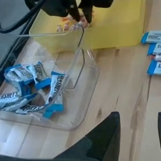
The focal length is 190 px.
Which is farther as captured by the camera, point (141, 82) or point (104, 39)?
point (104, 39)

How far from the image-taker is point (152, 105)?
12.07 inches

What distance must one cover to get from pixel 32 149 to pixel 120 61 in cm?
23.8

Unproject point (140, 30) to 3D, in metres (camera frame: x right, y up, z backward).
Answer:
(0.124, 0.105, -0.379)

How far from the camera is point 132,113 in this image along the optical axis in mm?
315

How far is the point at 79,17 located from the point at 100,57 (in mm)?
129

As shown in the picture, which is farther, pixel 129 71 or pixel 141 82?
pixel 129 71

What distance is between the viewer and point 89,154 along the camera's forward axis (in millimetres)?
60

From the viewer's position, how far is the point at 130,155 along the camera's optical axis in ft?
0.917

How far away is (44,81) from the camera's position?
0.422m

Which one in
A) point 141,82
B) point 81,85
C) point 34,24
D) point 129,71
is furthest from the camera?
point 34,24

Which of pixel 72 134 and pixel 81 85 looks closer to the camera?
pixel 72 134

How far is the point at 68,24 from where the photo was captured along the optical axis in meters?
0.521

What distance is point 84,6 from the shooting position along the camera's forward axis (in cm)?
40.7

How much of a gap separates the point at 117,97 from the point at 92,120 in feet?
0.205

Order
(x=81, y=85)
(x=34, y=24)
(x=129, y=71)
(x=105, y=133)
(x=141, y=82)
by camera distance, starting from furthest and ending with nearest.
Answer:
(x=34, y=24)
(x=81, y=85)
(x=129, y=71)
(x=141, y=82)
(x=105, y=133)

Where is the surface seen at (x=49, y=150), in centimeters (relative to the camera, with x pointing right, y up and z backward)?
(-5.3, -12.3, -35.0)

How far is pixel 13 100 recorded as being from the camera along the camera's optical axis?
17.00 inches

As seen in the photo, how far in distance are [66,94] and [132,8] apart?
0.269 m

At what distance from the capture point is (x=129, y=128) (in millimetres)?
304

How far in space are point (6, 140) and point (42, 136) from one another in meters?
0.081

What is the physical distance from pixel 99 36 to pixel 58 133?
209 millimetres

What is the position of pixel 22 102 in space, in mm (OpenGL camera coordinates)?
(-112, -45, -409)
